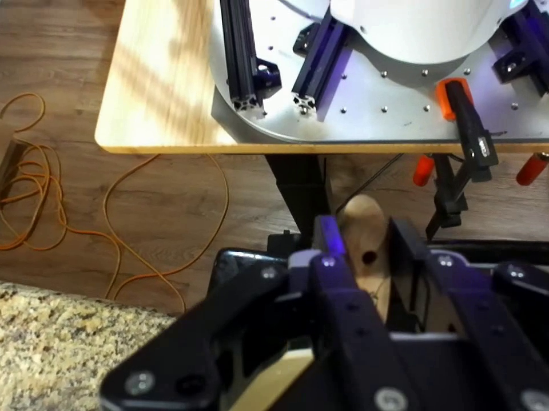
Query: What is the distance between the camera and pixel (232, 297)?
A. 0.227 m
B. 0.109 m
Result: B. 0.109 m
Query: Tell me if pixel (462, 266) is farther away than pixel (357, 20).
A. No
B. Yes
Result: A. No
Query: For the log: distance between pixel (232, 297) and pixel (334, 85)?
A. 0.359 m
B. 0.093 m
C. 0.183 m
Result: A. 0.359 m
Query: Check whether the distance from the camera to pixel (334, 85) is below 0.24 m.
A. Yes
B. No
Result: B. No
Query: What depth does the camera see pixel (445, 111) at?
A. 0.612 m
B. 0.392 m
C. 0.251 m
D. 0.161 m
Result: B. 0.392 m
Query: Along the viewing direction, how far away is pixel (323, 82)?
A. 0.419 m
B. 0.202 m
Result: A. 0.419 m
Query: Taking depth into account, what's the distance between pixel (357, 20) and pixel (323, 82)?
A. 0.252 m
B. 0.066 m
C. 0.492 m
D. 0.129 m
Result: B. 0.066 m
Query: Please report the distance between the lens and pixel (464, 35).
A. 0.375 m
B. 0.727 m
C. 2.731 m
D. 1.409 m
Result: A. 0.375 m
